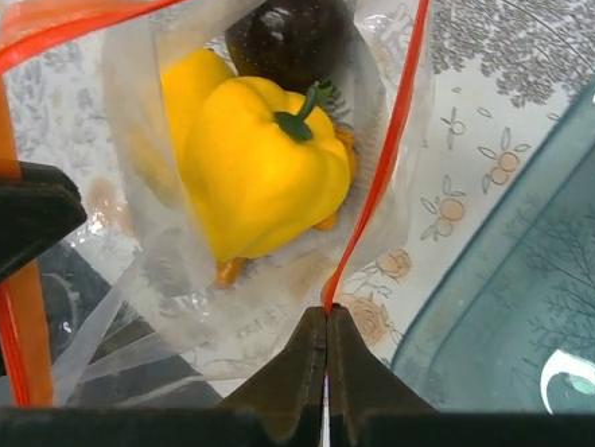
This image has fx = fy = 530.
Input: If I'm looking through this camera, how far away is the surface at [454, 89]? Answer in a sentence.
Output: The range from the camera to the surface at [454, 89] is 10.6 in.
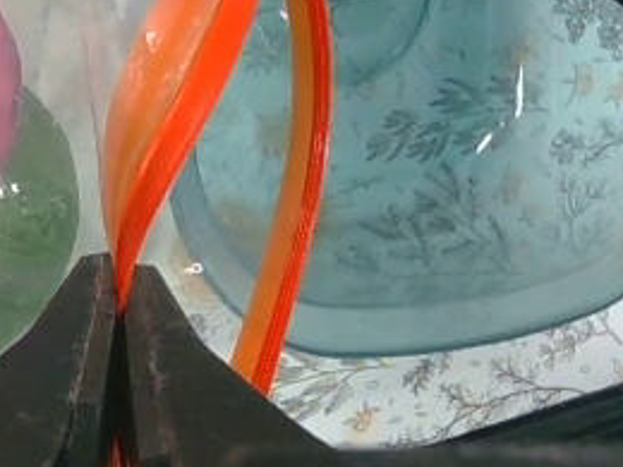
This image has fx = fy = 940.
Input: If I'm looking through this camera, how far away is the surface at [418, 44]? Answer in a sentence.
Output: The range from the camera to the surface at [418, 44] is 16.6 in.
